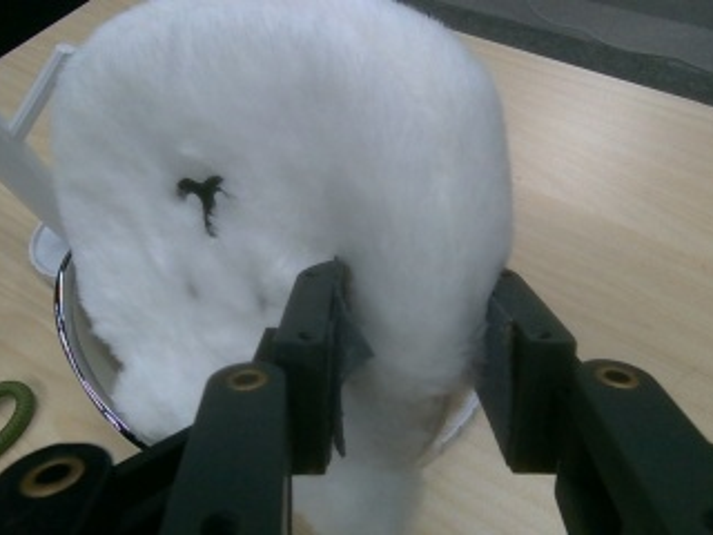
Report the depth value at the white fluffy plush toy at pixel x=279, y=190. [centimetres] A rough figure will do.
The white fluffy plush toy at pixel x=279, y=190 sits about 9 centimetres away.
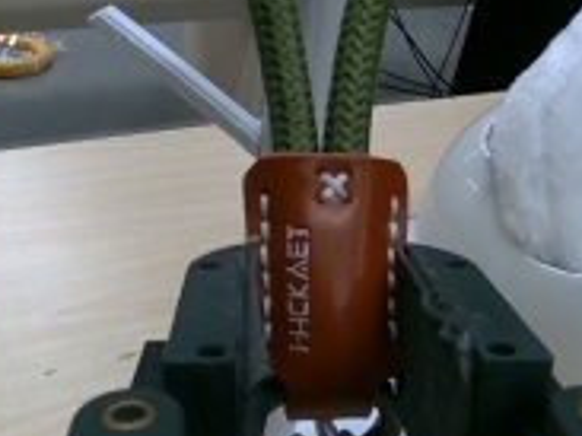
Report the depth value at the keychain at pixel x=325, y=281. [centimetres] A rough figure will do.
The keychain at pixel x=325, y=281 sits about 9 centimetres away.
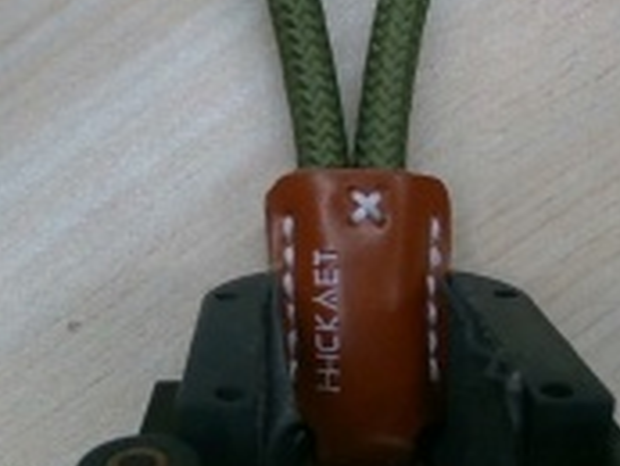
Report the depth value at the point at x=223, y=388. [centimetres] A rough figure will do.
The point at x=223, y=388 sits about 7 centimetres away.
